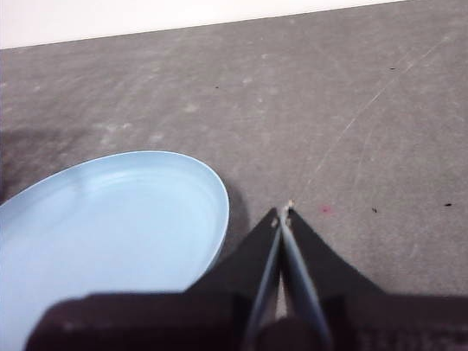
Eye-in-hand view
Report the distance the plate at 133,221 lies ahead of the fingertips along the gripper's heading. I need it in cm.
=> 15.3
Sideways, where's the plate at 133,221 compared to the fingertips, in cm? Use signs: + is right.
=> -11.8
